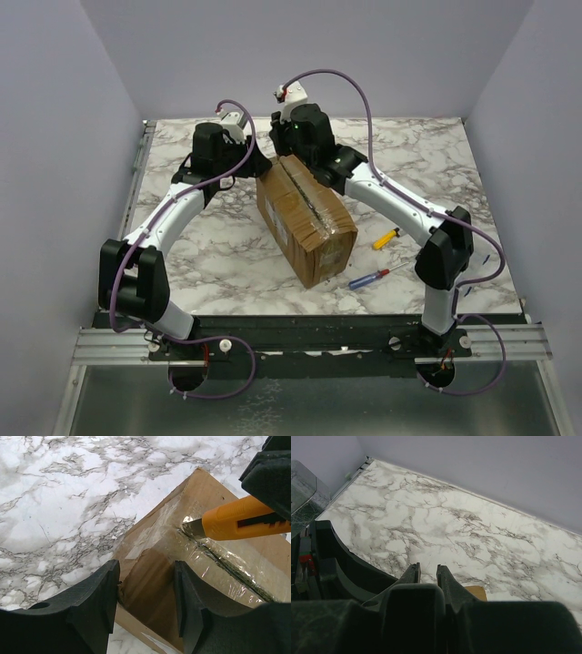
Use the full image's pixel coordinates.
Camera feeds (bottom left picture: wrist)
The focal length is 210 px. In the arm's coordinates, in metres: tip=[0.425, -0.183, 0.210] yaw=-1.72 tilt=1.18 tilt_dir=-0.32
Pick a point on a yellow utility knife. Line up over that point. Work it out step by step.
Yellow utility knife: pixel (235, 517)
Where the gripper would land: (146, 566)
Error right in the picture ≈ 0.032 m
Error up in the picture ≈ 0.021 m
Picture right, in the arm's axes = (cos(yaw), sin(yaw)) = (cos(-1.72), sin(-1.72)) = (-0.149, -0.989)
Picture up, in the arm's axes = (-sin(yaw), cos(yaw)) = (0.989, -0.149)
Move = error right * picture right + error up * picture up = 0.032 * (-0.149, -0.989) + 0.021 * (0.989, -0.149) = (0.016, -0.035) m
New position = tip + move = (0.425, -0.183) + (0.016, -0.035) = (0.441, -0.218) m
Distance to move = sqrt(0.016^2 + (-0.035)^2) = 0.038 m
Lined up before the move (within 0.02 m)? 0.038 >= 0.02, so no
